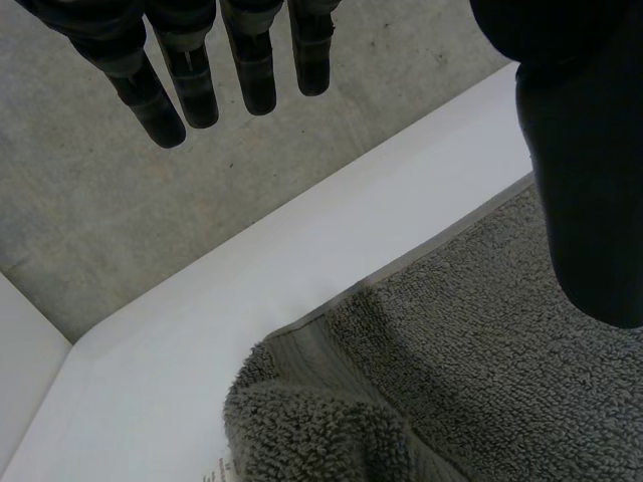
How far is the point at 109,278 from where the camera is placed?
0.609 m

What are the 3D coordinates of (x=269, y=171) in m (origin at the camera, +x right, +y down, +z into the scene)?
(-0.087, -0.121, 0.650)

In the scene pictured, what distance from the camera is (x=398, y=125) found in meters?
0.706

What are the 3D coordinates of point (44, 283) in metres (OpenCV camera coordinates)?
(-0.414, 0.059, 0.582)

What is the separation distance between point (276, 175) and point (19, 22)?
38.6 cm

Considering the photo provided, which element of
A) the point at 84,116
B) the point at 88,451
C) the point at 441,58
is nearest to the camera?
the point at 88,451

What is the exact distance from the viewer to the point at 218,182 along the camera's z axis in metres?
0.628

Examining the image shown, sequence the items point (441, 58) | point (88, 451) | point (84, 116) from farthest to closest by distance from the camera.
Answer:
1. point (441, 58)
2. point (84, 116)
3. point (88, 451)

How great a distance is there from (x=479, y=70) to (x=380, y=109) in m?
0.219

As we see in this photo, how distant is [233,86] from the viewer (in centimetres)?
60.1

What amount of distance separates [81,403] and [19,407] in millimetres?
85

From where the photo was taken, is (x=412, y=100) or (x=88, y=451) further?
(x=412, y=100)

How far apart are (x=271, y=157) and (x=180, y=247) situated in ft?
0.682

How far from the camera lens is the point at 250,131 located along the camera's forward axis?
0.626 meters

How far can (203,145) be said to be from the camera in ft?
1.995

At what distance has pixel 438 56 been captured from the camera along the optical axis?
70.1 centimetres

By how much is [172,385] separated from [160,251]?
0.323 m

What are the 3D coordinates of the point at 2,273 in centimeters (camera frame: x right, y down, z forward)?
(-45.9, 4.2, 56.1)

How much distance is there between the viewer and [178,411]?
312mm

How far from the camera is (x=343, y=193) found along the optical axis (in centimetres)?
56.4

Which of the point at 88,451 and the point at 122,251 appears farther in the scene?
the point at 122,251

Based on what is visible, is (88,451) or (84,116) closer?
(88,451)

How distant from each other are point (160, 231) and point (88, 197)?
0.109 m
